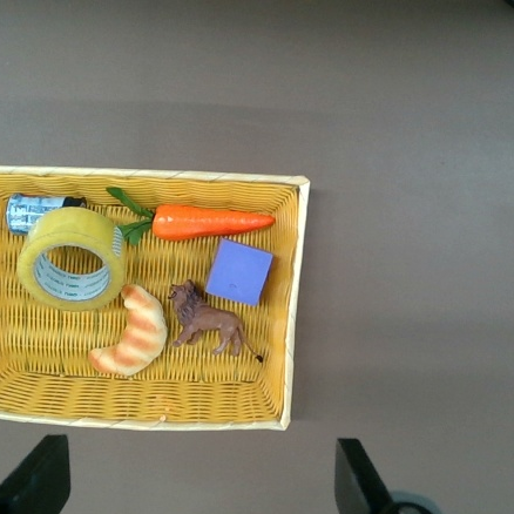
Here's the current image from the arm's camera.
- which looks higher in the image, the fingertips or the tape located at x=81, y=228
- the tape located at x=81, y=228
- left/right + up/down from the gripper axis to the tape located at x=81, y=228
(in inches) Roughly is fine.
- 6 inches left and 3 inches up
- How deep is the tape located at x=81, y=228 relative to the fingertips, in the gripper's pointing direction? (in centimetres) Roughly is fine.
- 32 centimetres
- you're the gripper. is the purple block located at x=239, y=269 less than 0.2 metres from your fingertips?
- nope
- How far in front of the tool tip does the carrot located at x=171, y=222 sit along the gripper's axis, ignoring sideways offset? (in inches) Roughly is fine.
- 15 inches
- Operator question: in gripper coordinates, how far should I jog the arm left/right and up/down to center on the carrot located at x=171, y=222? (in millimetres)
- 60 millimetres left and 88 millimetres up
